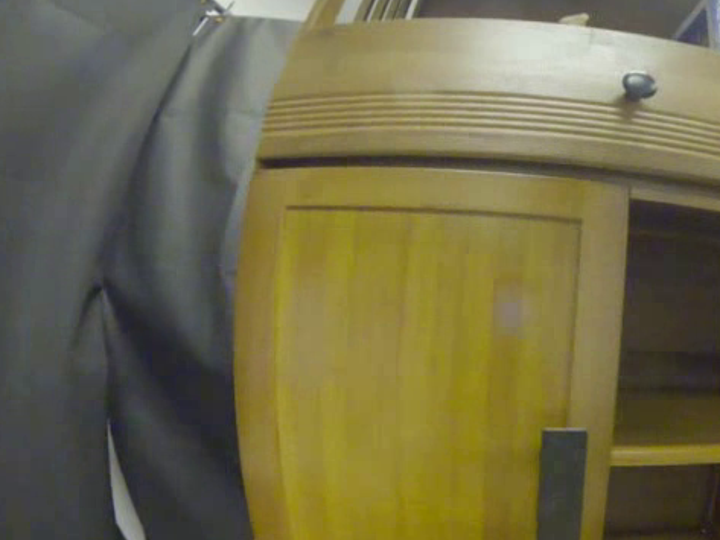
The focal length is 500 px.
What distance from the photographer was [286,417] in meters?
0.210

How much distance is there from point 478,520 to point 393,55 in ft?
0.814

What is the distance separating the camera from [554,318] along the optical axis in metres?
0.184

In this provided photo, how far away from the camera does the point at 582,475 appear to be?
0.567ft

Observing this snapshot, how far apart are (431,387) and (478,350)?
0.026 meters

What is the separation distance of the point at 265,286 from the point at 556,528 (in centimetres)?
17.8

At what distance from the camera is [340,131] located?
0.715ft

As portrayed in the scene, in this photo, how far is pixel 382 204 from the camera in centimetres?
20.5

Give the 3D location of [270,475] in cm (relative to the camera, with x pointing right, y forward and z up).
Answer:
(-5.0, 21.2, -10.4)

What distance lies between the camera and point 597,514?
0.566 ft

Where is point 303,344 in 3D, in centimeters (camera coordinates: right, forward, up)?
(-2.5, 21.0, -3.5)

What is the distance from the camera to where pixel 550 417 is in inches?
7.15

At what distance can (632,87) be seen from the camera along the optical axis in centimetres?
18.2

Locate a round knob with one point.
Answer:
(637, 82)

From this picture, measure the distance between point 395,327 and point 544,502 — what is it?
0.108m
